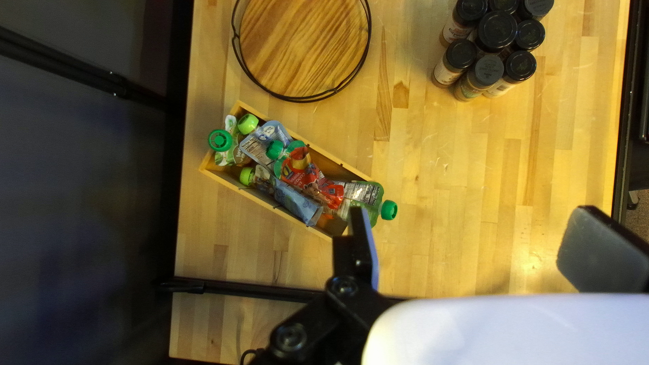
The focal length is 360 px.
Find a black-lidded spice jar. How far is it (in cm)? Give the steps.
Location: (458, 57)
Opposite edges: (443, 54), (463, 72)
Size in the image = √((463 - 443)² + (72 - 54)²) = 27 px
True size ≈ 4.0 cm
Depth = focal length × true size / size in the image = 360 × 4.0 / 27 = 53.3 cm
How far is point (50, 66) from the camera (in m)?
0.56
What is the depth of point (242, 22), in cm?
63.8
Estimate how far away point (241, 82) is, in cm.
66.4
